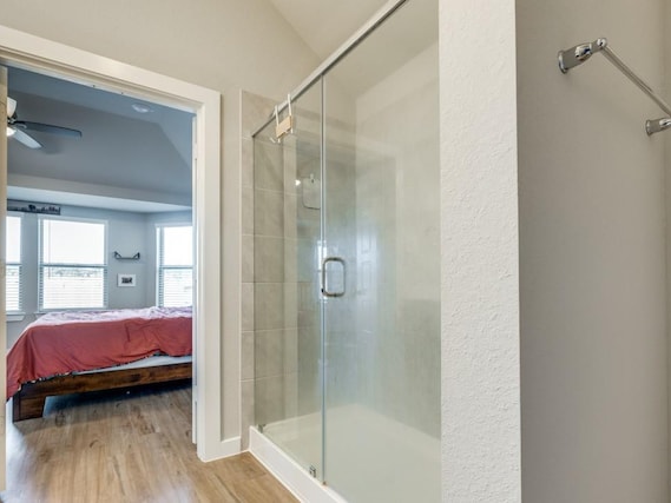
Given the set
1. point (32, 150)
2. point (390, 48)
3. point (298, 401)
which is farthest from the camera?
point (32, 150)

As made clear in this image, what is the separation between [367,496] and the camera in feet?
4.99

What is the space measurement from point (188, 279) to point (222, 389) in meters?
4.38

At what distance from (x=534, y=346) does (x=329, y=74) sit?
172cm

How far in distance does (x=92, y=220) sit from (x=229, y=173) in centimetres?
469

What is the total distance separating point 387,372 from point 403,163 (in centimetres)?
123

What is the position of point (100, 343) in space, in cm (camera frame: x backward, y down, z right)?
(-290, 79, -202)

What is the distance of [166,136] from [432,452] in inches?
186

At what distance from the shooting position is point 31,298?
16.1 ft

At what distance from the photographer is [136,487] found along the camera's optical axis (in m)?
1.69

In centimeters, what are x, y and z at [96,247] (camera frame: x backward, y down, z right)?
(-550, -6, -391)

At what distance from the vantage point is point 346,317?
2.06 m

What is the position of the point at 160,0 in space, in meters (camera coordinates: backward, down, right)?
(-1.90, -1.40, -0.97)

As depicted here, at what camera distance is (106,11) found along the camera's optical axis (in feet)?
5.71

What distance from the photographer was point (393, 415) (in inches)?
78.9

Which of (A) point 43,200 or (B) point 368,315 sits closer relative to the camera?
(B) point 368,315

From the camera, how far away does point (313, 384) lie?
210 cm

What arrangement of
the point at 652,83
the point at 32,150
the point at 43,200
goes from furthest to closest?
1. the point at 43,200
2. the point at 32,150
3. the point at 652,83

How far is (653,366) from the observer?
1240 mm

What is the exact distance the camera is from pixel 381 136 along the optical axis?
2200mm

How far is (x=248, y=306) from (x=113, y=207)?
468 centimetres

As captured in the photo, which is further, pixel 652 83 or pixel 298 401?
pixel 298 401

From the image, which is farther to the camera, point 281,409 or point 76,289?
point 76,289
